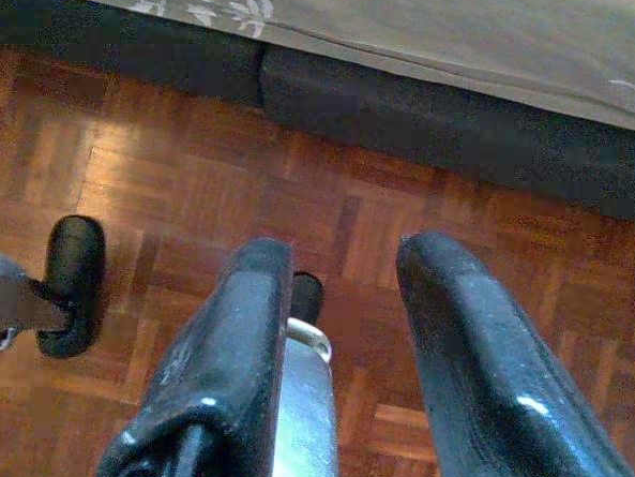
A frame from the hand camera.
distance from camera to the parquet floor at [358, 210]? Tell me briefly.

0.678 metres or so.

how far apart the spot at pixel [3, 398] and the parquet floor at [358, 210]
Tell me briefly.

It comes to 0.602 metres.

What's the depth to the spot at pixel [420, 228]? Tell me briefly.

Depth: 0.695 metres.

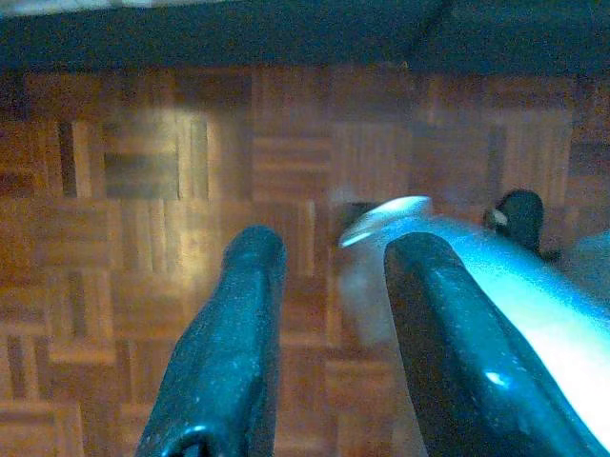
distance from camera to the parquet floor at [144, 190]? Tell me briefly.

0.636 metres or so.

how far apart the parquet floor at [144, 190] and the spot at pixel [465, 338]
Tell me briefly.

It comes to 0.654 metres.

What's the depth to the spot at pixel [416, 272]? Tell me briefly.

Depth: 0.080 metres.

